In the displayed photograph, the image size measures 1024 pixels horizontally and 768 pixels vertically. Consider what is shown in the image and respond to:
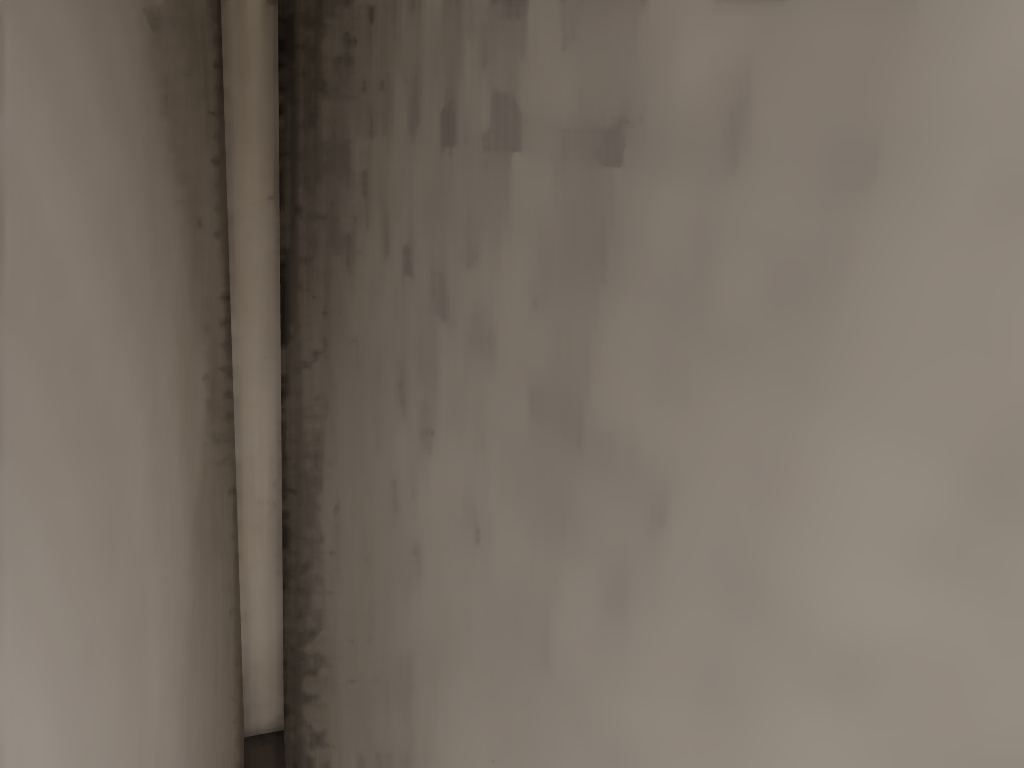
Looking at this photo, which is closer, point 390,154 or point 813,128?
point 813,128

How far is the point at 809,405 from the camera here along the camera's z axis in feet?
0.226

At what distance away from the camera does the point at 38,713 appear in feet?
0.512

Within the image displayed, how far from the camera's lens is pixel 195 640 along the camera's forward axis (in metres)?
0.530

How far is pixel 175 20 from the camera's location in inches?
18.81

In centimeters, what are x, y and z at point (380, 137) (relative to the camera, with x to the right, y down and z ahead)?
(-5.7, -10.6, 29.5)

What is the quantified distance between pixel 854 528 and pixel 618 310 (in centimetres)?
5.0

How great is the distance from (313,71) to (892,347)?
63.7 cm

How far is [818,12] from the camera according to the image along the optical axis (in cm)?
6.7

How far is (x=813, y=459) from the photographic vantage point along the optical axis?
6.9 centimetres

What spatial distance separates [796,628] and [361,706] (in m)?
0.370

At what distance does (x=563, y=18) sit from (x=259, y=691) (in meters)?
2.012

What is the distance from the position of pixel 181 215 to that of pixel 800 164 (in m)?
0.508

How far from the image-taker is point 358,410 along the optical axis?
37.5cm

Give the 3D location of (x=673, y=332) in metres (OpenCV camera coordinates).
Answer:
(0.021, -0.007, 0.091)

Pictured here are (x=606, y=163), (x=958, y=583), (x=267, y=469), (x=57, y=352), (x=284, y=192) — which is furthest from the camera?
(x=267, y=469)

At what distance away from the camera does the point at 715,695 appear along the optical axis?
0.084m

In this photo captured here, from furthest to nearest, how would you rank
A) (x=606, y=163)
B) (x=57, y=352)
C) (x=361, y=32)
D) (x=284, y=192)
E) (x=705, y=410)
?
(x=284, y=192)
(x=361, y=32)
(x=57, y=352)
(x=606, y=163)
(x=705, y=410)

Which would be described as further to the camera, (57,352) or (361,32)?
(361,32)

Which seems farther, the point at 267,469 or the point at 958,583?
the point at 267,469

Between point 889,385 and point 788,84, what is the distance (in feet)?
0.109

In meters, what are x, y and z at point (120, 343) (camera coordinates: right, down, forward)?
(-0.148, -0.015, 0.260)

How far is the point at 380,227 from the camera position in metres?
0.299
